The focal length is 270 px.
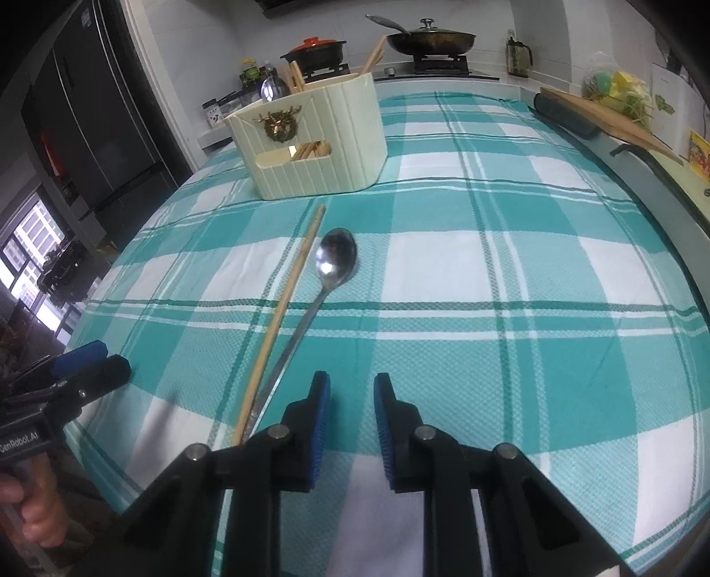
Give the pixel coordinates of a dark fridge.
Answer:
(102, 119)

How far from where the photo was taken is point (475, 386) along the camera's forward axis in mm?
132

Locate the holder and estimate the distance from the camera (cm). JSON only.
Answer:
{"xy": [310, 147], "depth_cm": 25.2}

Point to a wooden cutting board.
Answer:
[608,116]

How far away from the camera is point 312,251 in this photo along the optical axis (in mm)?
229

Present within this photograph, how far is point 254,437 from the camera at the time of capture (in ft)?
0.24

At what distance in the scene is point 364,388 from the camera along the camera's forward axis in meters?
0.15

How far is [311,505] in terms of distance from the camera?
110 millimetres

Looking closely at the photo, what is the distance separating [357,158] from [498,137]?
0.870 ft

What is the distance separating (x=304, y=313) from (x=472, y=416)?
0.13 metres

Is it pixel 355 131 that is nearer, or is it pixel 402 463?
pixel 402 463

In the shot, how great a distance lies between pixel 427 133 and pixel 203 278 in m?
0.39

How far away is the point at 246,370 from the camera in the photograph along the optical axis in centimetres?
16.8

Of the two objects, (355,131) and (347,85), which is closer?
(347,85)

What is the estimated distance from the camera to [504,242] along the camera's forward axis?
0.19m

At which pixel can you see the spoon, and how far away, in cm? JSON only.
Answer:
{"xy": [335, 262], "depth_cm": 19.4}

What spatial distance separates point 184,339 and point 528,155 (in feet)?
1.51

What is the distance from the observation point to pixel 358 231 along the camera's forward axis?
232 millimetres

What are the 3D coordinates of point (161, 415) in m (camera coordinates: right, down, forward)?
(-0.143, 0.082, 0.158)

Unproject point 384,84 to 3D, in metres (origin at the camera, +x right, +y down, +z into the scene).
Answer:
(0.089, -0.579, 0.529)

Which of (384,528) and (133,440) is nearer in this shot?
(384,528)
